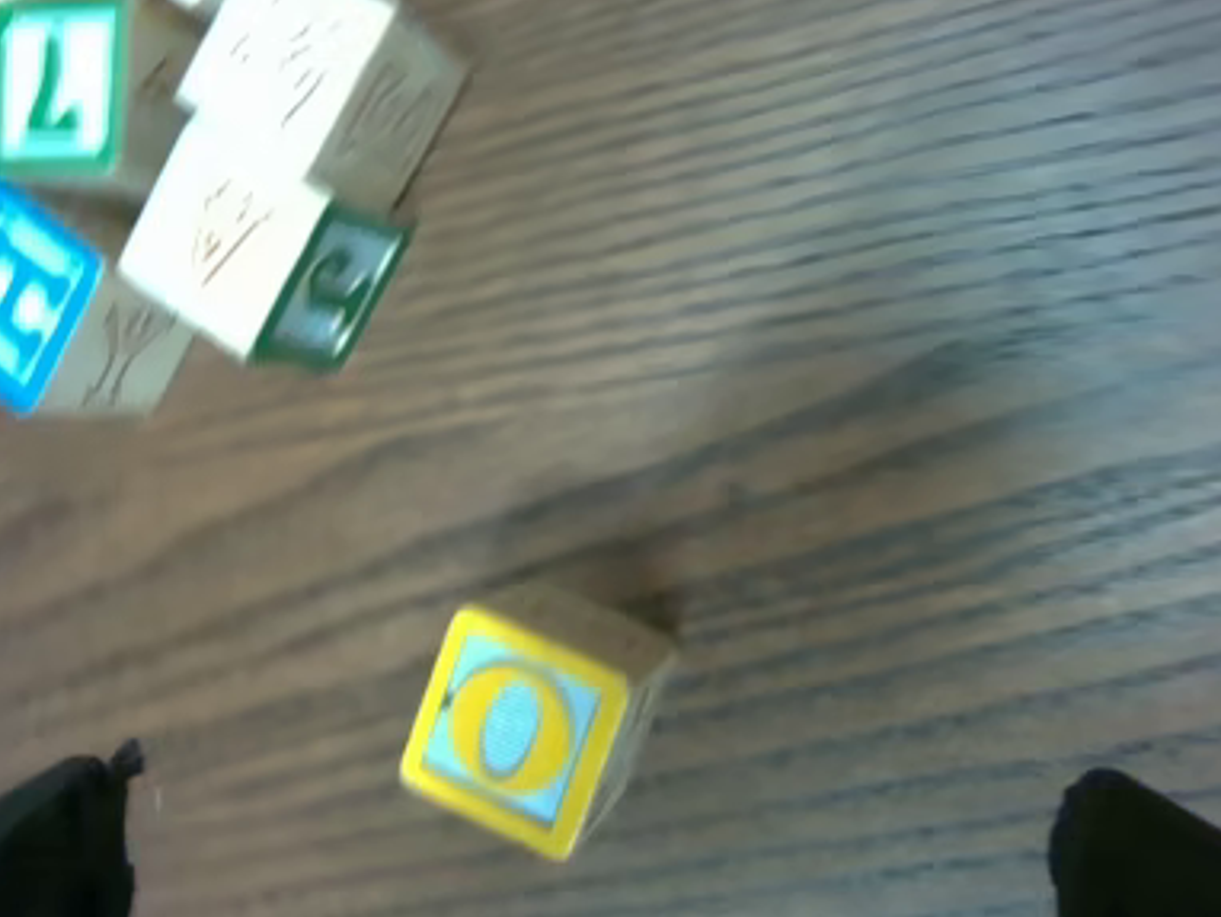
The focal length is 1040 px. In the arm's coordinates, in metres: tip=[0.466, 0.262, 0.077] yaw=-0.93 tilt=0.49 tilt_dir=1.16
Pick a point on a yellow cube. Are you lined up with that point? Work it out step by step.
Yellow cube: at (551, 669)
Where the gripper would land: (745, 642)
Error right in the picture ≈ -0.023 m
Error up in the picture ≈ 0.001 m
Picture right, in the arm's axes = (cos(yaw), sin(yaw)) = (cos(-0.93), sin(-0.93)) = (0.598, -0.802)
Picture up, in the arm's axes = (-sin(yaw), cos(yaw)) = (0.802, 0.598)
Move = error right × picture right + error up × picture up = -0.023 × (0.598, -0.802) + 0.001 × (0.802, 0.598) = (-0.013, 0.019) m
Target = tip + move = (0.466, 0.262) + (-0.013, 0.019) = (0.453, 0.281) m
Length of the move = √((-0.013)² + 0.019²) = 0.023 m
Lined up (within 0.02 m)? 0.023 ≥ 0.02, so no
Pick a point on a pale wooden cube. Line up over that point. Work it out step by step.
Pale wooden cube: at (324, 71)
Where the gripper would land: (745, 642)
Error right in the picture ≈ -0.062 m
Error up in the picture ≈ 0.092 m
Picture right, in the arm's axes = (cos(yaw), sin(yaw)) = (cos(-0.93), sin(-0.93)) = (0.598, -0.802)
Picture up, in the arm's axes = (-sin(yaw), cos(yaw)) = (0.802, 0.598)
Move = error right × picture right + error up × picture up = -0.062 × (0.598, -0.802) + 0.092 × (0.802, 0.598) = (0.037, 0.105) m
Target = tip + move = (0.466, 0.262) + (0.037, 0.105) = (0.503, 0.367) m
Length of the move = √(0.037² + 0.105²) = 0.111 m
Lined up before moving (within 0.02 m)? 0.111 ≥ 0.02, so no
